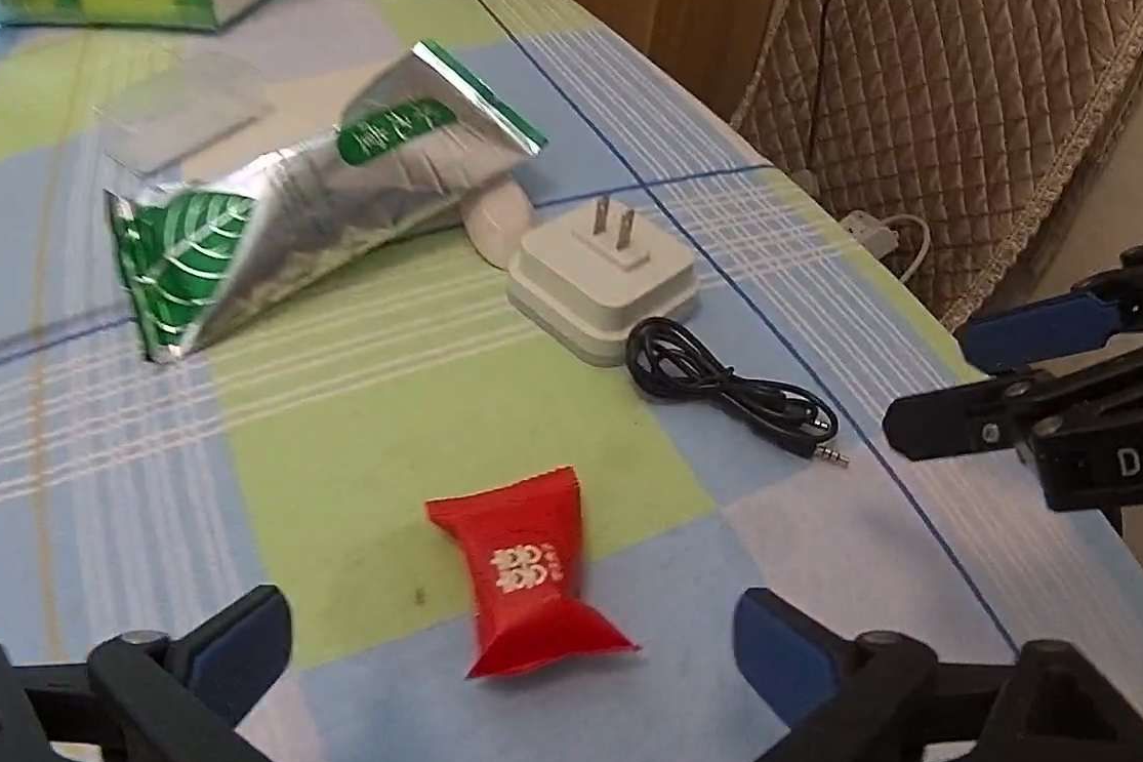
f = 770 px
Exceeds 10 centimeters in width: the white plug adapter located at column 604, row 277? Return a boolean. False
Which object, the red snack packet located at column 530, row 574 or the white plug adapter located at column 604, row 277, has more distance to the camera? white plug adapter
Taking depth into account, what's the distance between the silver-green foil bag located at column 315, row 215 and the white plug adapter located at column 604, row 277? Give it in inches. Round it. 5
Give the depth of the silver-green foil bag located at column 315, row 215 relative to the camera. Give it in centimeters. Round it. 29
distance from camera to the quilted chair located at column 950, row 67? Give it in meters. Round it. 0.63
